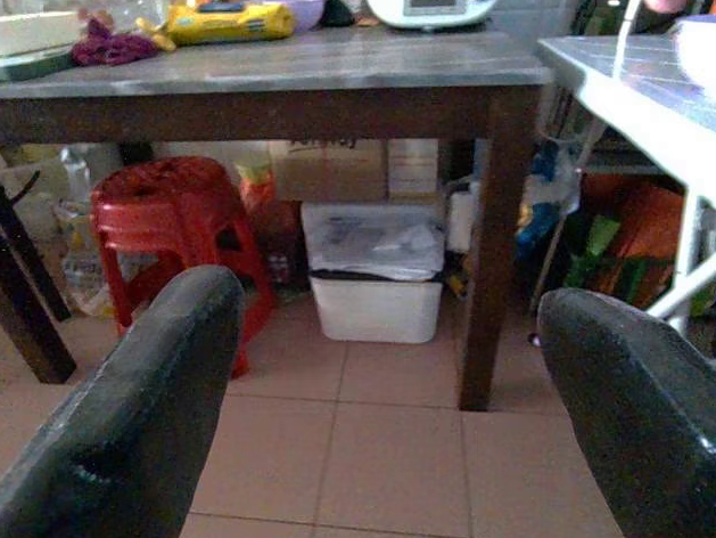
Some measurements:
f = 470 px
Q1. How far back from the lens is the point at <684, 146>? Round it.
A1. 41 cm

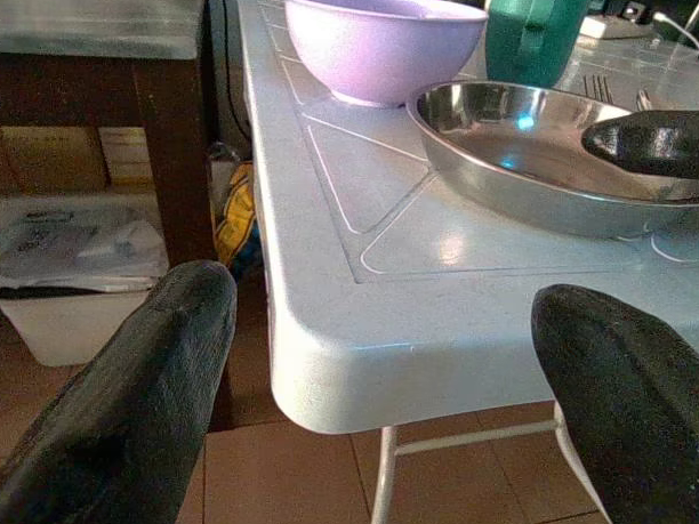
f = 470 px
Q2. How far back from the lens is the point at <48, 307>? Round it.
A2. 88 cm

